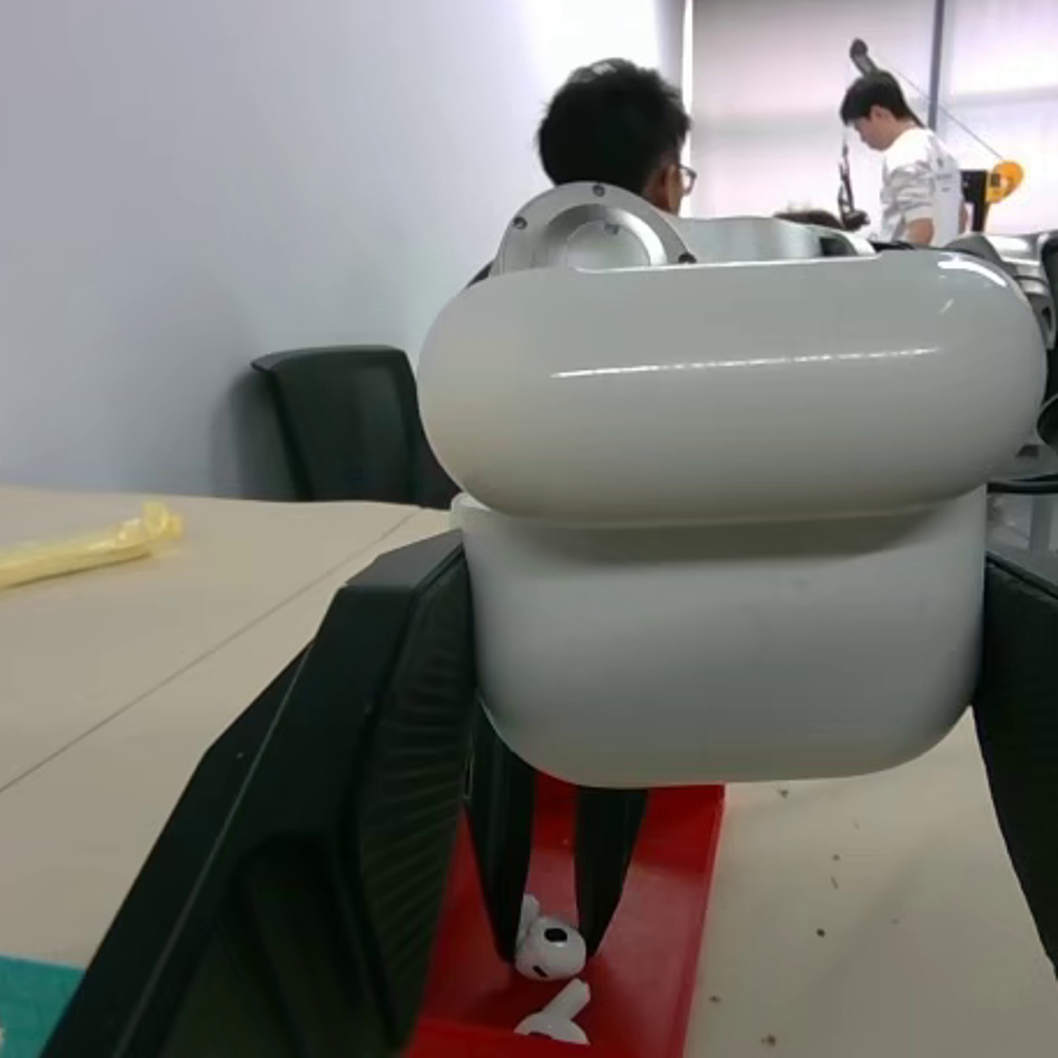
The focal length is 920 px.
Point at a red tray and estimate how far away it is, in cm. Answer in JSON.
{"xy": [642, 975], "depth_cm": 24.3}
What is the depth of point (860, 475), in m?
0.077
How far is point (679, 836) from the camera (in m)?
0.299
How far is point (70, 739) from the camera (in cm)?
38.6
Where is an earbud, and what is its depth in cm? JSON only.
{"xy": [549, 943], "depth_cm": 23.5}
